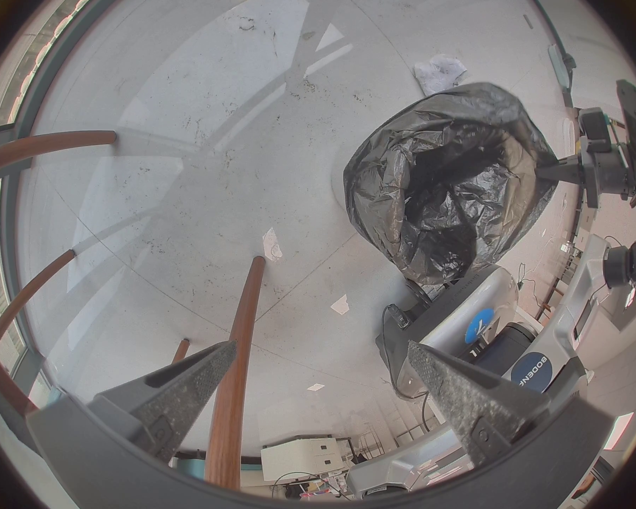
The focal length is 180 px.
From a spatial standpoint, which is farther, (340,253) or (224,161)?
(340,253)

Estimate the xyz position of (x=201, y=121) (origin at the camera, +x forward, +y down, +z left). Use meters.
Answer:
(0.259, -0.250, 0.219)

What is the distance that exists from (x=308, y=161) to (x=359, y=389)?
3.574ft

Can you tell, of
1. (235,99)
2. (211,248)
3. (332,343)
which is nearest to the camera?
(235,99)

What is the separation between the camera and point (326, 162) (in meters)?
0.351

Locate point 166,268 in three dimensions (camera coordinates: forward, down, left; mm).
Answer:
(354, 32, 358)

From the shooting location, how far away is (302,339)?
0.557 m

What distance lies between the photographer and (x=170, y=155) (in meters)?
0.268

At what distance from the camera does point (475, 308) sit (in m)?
0.323

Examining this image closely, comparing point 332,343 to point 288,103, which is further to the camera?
point 332,343

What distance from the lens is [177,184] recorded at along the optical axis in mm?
294

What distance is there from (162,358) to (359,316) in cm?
70.4

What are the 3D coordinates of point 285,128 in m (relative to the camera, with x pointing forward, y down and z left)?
(0.305, -0.241, 0.061)

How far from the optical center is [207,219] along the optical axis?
338mm

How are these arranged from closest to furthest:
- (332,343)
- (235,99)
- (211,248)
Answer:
(235,99) < (211,248) < (332,343)

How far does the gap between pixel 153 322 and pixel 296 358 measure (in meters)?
0.478

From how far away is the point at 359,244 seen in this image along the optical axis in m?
0.454

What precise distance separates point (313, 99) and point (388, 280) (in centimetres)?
50.3

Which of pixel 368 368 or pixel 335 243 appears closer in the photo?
pixel 335 243

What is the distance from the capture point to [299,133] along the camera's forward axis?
1.034 ft

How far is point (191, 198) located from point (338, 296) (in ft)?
1.430

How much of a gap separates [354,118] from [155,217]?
468mm

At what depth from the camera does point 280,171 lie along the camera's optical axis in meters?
0.338
